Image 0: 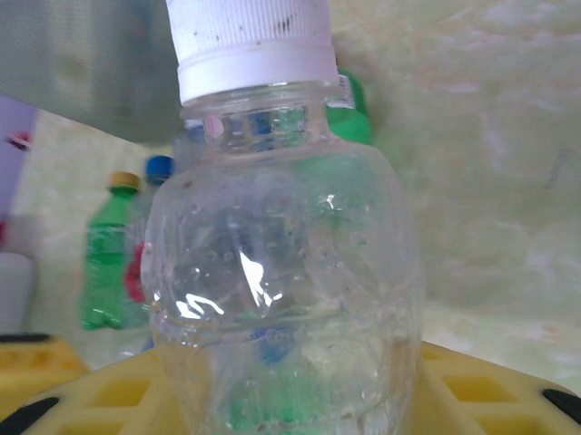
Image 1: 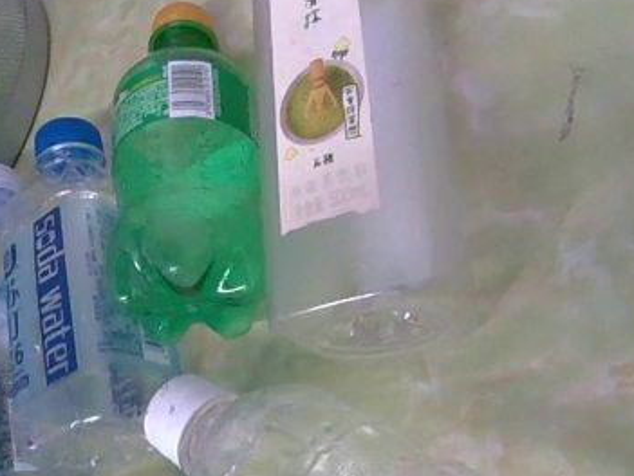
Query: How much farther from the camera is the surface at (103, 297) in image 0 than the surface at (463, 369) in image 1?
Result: 9.4 centimeters
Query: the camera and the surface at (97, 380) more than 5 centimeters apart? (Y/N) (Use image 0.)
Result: Y
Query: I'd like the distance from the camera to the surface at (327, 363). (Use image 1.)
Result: 26.0 centimeters
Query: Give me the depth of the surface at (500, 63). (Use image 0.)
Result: 23.7 centimeters
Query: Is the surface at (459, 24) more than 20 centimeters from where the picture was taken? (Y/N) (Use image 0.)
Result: Y
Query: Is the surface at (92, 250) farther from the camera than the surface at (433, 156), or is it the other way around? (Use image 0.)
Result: the surface at (92, 250)
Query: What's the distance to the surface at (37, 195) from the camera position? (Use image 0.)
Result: 55.1 centimeters
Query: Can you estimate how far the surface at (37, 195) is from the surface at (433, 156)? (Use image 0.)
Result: 58.6 centimeters
